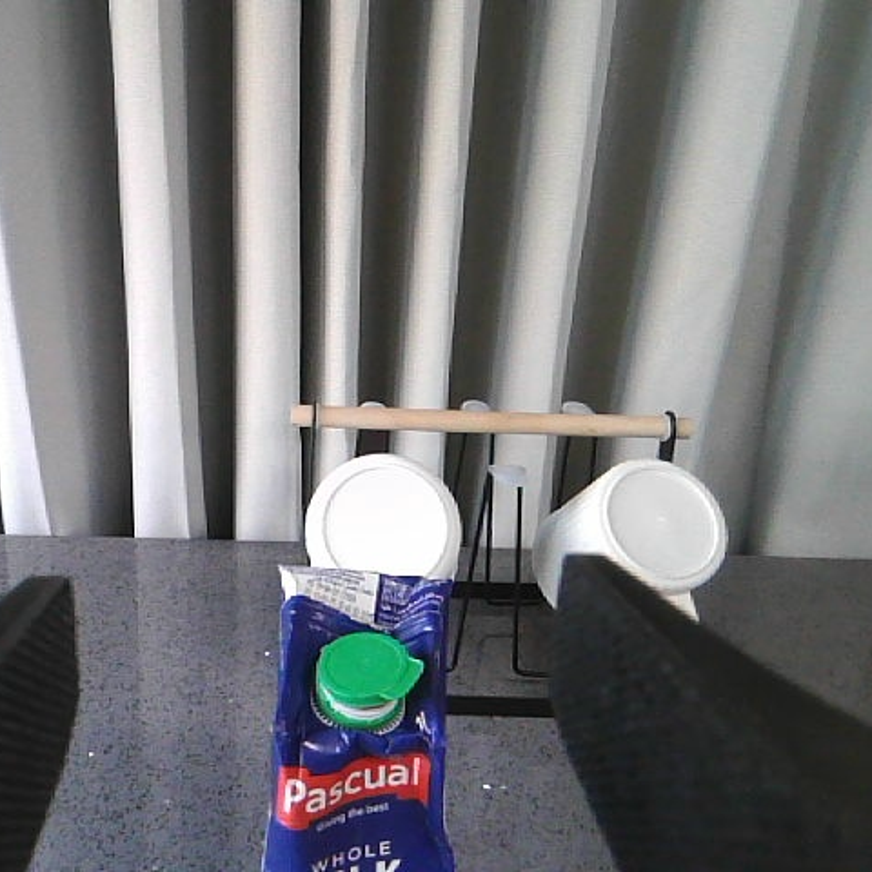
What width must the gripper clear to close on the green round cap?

The real-world width of the green round cap is close to 31 mm.

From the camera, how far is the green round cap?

The image puts the green round cap at a depth of 287 mm.

